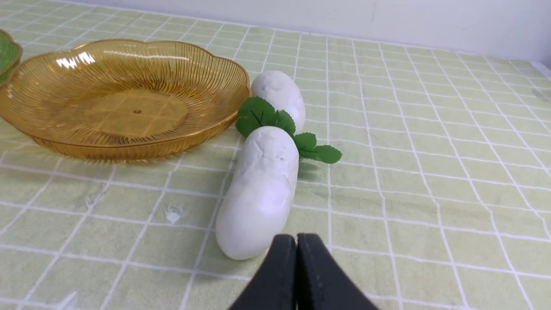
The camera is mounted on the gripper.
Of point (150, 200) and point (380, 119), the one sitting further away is point (380, 119).
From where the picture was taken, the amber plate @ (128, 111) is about 43.7 centimeters away.
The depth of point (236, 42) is 65.6 centimeters.
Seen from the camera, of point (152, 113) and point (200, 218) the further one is point (152, 113).
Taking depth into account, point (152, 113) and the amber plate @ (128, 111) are 2.5 centimeters apart.
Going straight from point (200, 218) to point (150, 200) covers 4.8 centimeters.
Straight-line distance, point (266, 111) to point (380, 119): 19.0 centimeters.
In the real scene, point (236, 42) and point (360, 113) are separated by 27.3 centimeters, point to point.
